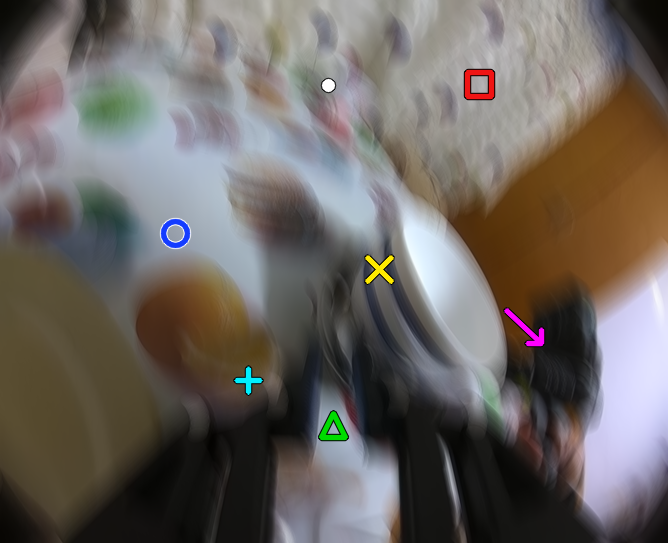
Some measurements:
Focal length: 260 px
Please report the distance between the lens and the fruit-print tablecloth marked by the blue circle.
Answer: It's 13.3 cm away.
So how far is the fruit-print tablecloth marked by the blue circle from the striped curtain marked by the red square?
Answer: ~92.5 cm
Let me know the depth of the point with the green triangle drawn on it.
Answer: Its depth is about 14.3 cm.
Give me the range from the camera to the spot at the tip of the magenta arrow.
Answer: The spot at the tip of the magenta arrow sits about 20.2 cm away.
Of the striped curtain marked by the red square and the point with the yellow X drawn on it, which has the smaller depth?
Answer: Looks like the point with the yellow X drawn on it.
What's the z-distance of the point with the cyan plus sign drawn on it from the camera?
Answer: It's roughly 12.5 cm from the lens.
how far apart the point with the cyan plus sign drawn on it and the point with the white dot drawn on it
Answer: It's about 50.7 cm.
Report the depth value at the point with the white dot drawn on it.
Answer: Approximately 39.1 cm.
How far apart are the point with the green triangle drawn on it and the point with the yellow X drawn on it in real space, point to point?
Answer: Straight line: 10.1 cm.
